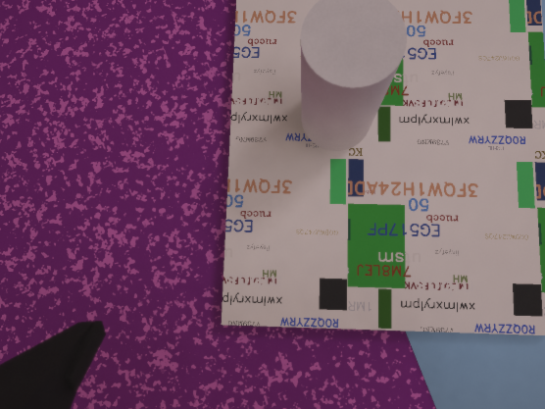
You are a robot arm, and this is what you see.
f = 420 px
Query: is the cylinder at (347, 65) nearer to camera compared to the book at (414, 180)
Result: yes
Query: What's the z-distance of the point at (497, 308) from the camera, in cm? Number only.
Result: 18.8
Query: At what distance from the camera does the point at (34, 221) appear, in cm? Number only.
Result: 22.2
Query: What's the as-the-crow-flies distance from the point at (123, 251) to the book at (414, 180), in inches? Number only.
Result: 5.9
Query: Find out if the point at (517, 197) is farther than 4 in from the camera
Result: yes
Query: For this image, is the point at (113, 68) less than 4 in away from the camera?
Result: no
